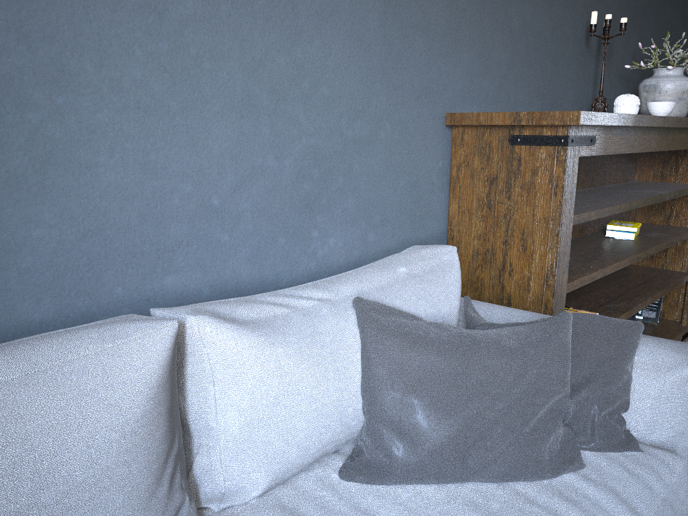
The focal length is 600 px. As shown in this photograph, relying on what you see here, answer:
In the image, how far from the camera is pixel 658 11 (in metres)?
3.31

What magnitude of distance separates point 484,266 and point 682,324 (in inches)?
73.0

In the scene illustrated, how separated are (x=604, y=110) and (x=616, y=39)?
2.04 feet

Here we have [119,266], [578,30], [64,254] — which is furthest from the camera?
[578,30]

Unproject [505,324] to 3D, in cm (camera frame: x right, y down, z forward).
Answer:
(39, 14, 145)

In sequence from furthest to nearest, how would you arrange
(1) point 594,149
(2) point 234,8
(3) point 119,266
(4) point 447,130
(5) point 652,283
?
1. (5) point 652,283
2. (4) point 447,130
3. (1) point 594,149
4. (2) point 234,8
5. (3) point 119,266

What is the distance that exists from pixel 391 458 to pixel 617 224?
7.21 ft

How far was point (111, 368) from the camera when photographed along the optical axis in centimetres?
92

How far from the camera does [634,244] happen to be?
271 centimetres

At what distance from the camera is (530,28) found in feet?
7.62

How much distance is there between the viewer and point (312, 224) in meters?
1.64

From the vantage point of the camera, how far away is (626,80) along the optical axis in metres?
3.14

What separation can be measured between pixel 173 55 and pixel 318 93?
43cm

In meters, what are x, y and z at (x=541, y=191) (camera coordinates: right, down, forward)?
(0.61, -0.23, 1.83)

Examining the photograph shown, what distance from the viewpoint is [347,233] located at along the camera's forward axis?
1.74 meters

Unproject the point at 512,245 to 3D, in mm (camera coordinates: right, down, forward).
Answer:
(545, -71, 1929)

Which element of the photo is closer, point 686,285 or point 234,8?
point 234,8

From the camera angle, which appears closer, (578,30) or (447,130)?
(447,130)

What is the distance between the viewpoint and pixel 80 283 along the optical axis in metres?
1.19

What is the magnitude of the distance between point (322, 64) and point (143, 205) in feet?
2.05

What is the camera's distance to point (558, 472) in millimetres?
1209

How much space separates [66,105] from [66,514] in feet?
2.37

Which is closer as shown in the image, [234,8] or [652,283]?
[234,8]
